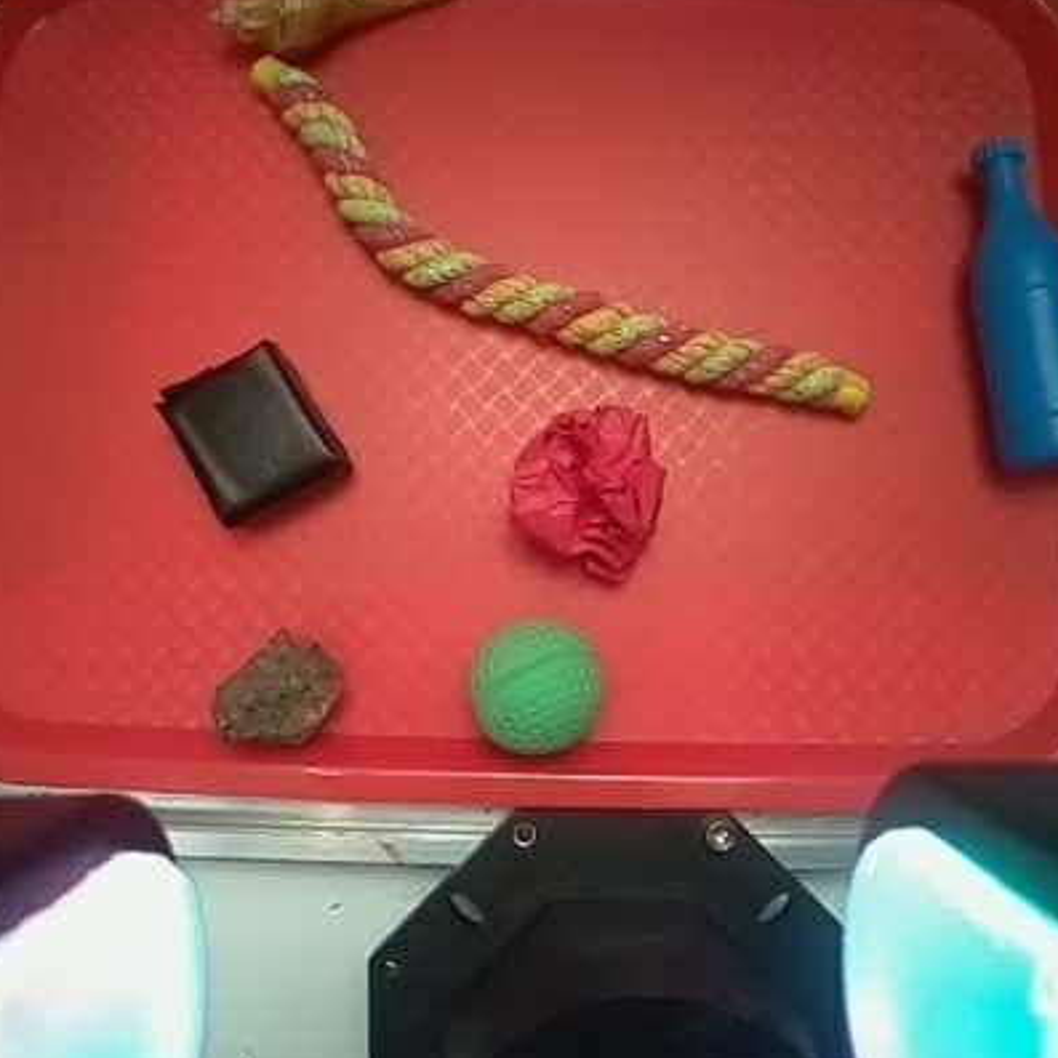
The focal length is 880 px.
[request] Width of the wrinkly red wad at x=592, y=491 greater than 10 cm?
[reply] no
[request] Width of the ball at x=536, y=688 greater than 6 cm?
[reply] no
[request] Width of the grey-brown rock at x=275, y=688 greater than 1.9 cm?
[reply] yes
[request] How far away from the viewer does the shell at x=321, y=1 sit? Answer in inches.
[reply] 11.4 in.
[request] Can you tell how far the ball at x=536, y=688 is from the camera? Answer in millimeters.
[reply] It's roughly 266 mm from the lens.
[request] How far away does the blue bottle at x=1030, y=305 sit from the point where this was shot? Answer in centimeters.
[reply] Estimated at 27.2 cm.
